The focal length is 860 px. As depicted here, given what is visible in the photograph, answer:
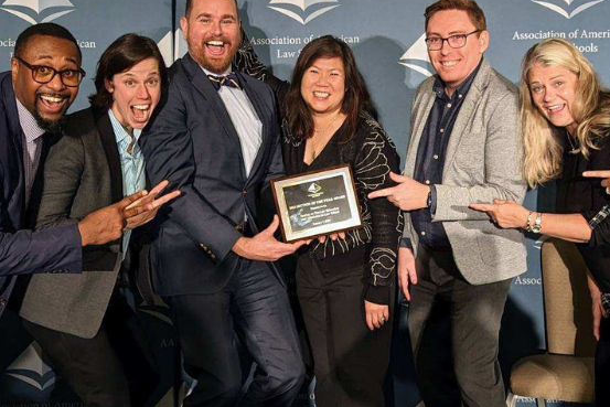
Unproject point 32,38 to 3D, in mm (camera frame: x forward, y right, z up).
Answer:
(2727, -826, 504)

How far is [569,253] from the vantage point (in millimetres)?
3651

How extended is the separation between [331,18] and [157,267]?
1514 mm

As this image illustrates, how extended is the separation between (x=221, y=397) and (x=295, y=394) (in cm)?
30

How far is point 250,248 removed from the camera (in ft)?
9.91

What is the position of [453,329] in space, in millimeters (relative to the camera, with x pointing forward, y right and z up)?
(3019, 531, -448)

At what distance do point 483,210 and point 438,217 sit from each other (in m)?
0.18

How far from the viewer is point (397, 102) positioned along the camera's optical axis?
3.89 metres

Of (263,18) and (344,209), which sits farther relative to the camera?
(263,18)

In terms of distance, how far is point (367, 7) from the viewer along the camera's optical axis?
3.92 meters

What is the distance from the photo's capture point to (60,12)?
4.05 meters

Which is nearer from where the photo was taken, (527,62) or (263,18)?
(527,62)

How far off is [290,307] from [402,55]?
1.33 meters

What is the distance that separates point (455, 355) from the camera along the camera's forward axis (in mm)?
2987

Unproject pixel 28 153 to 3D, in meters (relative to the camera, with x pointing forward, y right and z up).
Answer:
(2.80, -0.86, 0.15)

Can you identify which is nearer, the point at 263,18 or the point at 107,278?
the point at 107,278

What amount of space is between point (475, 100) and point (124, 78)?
122 centimetres

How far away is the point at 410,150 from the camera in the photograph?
3.25 metres

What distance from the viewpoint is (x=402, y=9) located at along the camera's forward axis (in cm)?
391

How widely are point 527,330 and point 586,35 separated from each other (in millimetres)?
1368

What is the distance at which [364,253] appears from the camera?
311cm
